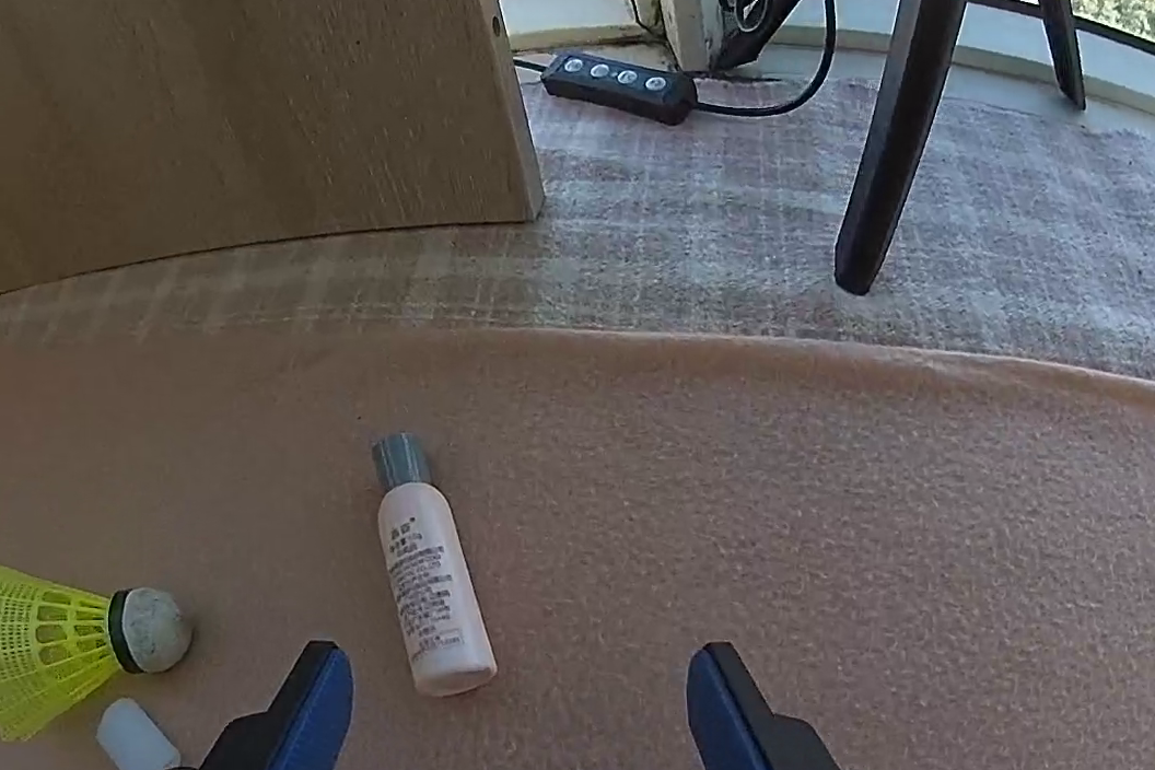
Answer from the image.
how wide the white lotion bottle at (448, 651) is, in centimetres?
2.0 centimetres
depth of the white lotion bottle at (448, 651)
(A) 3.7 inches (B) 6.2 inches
B
